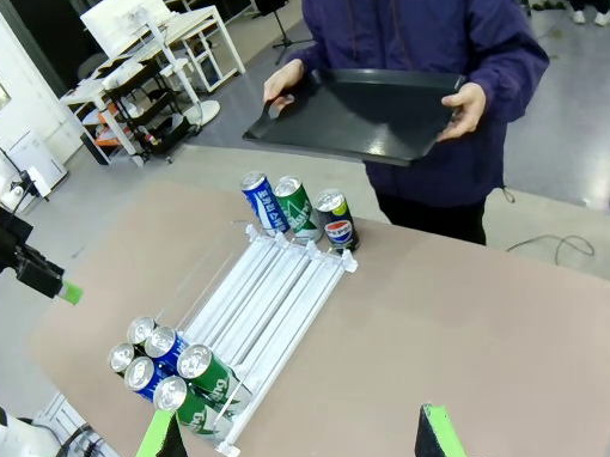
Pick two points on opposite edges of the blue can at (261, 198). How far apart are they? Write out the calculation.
Actual size ≈ 12.5 cm
Edges: (249, 173), (278, 231)
Apparent size = sqrt((278 - 249)^2 + (231 - 173)^2) = 65 px
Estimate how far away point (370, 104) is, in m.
0.673
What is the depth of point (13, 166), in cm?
316.1
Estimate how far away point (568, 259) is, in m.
1.559
